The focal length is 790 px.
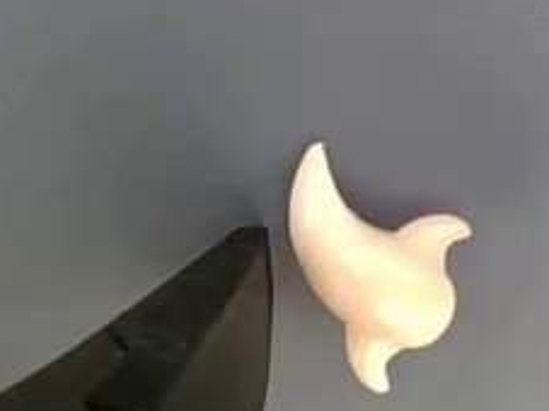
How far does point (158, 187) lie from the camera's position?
10.5 centimetres

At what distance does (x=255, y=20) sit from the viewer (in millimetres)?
94

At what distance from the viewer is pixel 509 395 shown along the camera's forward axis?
0.448 feet

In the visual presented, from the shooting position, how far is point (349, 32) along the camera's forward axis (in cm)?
9.7

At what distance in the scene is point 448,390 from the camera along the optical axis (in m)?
0.133

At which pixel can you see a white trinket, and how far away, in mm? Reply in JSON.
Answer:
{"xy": [373, 286], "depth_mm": 109}

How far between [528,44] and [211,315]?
0.055 m

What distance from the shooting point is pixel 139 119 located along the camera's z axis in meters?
0.099

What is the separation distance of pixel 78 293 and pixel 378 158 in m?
0.045

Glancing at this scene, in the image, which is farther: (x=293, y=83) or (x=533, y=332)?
(x=533, y=332)

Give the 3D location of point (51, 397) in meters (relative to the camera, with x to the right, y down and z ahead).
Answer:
(-0.017, 0.015, 0.066)

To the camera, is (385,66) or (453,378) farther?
(453,378)

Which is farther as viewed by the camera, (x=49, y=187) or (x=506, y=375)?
(x=506, y=375)

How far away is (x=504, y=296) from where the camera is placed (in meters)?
0.124

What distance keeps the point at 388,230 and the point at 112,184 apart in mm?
38

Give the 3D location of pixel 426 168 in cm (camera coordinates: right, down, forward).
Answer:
(2.1, -0.5, 10.9)

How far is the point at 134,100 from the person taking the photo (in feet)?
0.321
